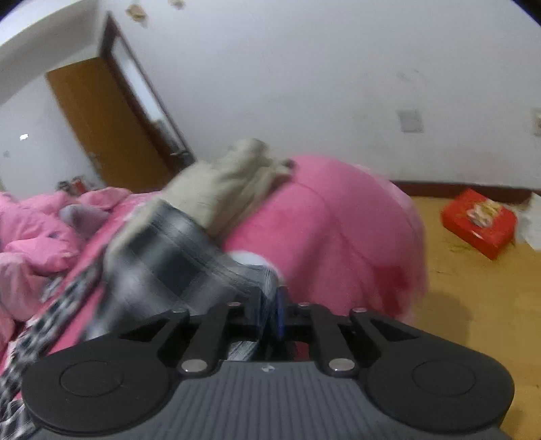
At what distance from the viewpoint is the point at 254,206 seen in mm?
237

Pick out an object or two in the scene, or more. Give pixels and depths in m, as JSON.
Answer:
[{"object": "plaid trouser leg", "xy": [175, 250], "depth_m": 0.193}, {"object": "red box", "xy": [480, 223], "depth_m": 0.587}, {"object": "folded beige garment", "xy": [219, 189], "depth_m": 0.229}]

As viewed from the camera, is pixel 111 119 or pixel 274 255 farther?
pixel 111 119

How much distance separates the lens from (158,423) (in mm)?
34

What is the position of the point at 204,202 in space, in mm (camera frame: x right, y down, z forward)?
(-57, -26, 222)

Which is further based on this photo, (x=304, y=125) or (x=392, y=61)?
(x=304, y=125)

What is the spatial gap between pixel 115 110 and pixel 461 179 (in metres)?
2.839

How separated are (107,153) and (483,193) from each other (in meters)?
2.731

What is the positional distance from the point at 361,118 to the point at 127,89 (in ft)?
8.278

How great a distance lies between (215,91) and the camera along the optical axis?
1266mm

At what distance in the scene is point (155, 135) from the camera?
8.064 feet

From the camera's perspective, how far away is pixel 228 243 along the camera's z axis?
8.52 inches

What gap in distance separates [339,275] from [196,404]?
0.578 ft

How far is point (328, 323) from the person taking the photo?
0.080 meters

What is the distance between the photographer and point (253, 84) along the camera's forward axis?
1.081m

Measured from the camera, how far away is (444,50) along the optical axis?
489 mm

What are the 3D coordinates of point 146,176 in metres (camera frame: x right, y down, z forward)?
(-1.252, -0.568, 2.359)

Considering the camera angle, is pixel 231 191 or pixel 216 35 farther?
pixel 216 35
